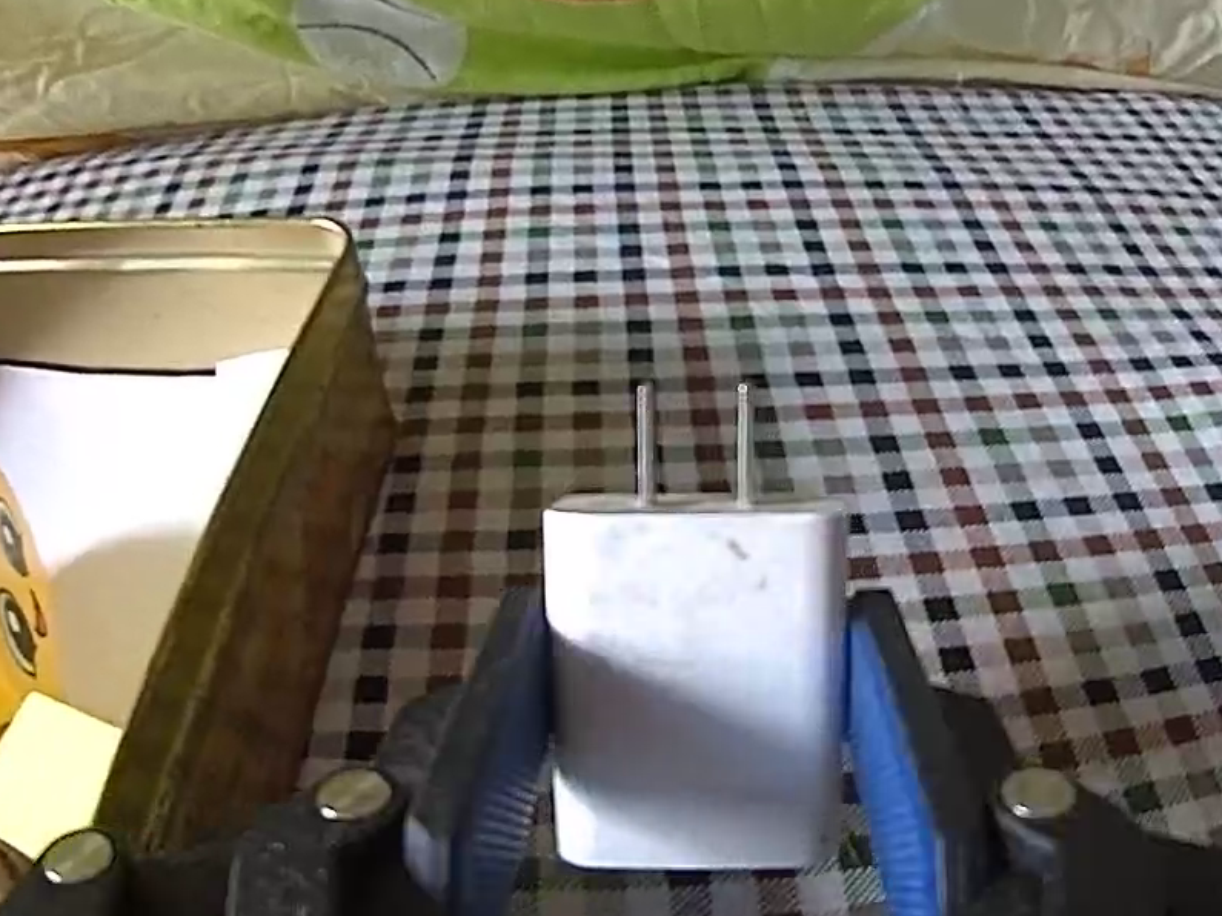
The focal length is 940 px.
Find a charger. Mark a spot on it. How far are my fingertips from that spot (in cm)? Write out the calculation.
Where the fingertips would meet: at (692, 623), depth: about 13.1 cm
Charger: at (700, 663), depth: about 10.9 cm
Ahead = object depth - fingertip depth = 10.9 - 13.1 = -2.2 cm
Right of the fingertips: about 0.1 cm
Down from the fingertips: about -0.1 cm
Distance = sqrt(ahead^2 + right^2 + down^2) = sqrt((-2.2)^2 + 0.1^2 + (-0.1)^2) = 2.2 cm
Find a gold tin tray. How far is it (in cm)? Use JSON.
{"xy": [76, 295], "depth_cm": 20.5}
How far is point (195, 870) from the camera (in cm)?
7.0
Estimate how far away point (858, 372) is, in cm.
23.7
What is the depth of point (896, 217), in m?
0.296
